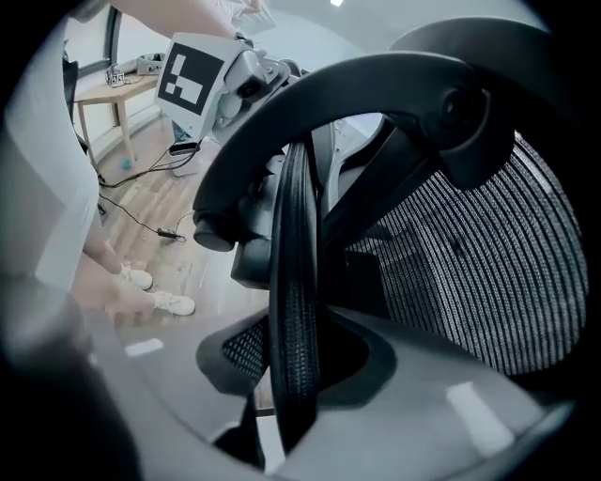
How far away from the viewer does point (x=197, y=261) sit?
87.5 centimeters
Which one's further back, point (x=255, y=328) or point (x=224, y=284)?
Point (x=224, y=284)
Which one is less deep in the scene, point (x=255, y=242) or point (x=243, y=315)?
Point (x=255, y=242)
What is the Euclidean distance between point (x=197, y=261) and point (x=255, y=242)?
106.2 centimeters
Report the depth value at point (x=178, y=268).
78.9 centimeters
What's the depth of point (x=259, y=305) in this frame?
95.3 centimeters
